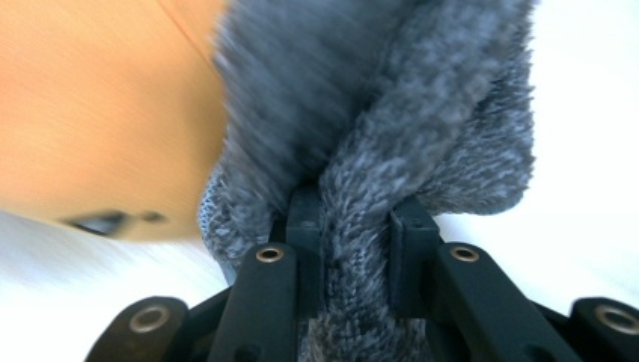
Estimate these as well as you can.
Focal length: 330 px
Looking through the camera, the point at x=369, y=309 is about 8 cm away.
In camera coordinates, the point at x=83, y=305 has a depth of 15 cm.
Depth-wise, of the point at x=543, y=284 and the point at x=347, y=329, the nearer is the point at x=347, y=329.
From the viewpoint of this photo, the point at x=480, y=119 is 9 cm away.
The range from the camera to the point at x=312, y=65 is 8 cm.
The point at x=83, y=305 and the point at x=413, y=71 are 17 cm apart.
